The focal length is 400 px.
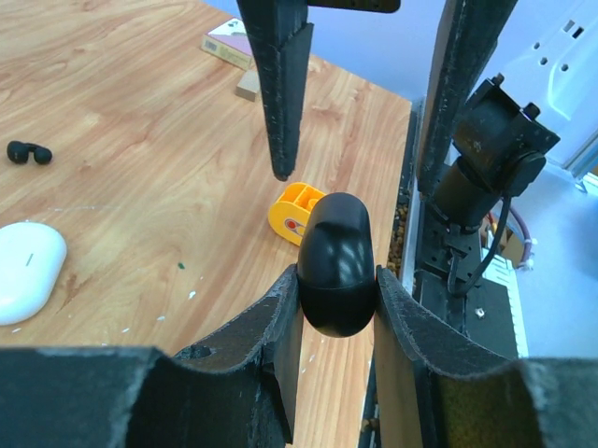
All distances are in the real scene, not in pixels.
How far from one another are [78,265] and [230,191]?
134 mm

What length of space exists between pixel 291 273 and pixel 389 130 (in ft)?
1.510

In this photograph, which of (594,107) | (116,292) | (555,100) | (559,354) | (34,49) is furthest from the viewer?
(594,107)

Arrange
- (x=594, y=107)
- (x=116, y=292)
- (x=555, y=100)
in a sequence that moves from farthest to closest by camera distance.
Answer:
(x=594, y=107) → (x=555, y=100) → (x=116, y=292)

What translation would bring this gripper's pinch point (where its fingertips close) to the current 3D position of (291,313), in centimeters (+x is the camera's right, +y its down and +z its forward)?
(-1.7, 0.5, -4.2)

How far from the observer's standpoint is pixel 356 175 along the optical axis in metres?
0.451

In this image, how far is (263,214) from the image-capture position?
363 millimetres

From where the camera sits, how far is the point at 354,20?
63.2 cm

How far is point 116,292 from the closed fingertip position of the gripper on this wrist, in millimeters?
184

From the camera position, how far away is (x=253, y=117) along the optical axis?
0.463 metres

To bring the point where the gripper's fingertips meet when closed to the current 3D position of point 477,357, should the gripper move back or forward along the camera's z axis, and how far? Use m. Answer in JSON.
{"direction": "back", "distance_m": 0.079}

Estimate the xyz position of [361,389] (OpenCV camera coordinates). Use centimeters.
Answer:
(4.3, 11.5, 27.5)

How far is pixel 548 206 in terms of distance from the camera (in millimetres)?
548

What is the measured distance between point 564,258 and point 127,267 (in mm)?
484

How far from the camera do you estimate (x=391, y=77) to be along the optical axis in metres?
0.673

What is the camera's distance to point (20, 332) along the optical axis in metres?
0.241

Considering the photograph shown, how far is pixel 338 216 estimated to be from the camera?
132mm

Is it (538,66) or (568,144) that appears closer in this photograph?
(538,66)

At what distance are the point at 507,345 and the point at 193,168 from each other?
32.2 centimetres

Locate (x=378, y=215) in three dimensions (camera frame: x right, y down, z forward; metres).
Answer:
(0.084, -0.009, 0.413)

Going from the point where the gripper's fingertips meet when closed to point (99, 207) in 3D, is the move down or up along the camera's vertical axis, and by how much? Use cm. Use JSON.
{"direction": "up", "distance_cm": 3.1}

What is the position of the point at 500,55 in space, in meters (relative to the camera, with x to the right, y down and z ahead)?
(0.315, -0.264, 0.599)

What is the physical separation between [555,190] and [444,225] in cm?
30.4

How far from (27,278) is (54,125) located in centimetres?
17.3

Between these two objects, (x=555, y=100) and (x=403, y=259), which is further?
(x=403, y=259)

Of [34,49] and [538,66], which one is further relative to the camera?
[34,49]

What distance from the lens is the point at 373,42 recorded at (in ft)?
2.120
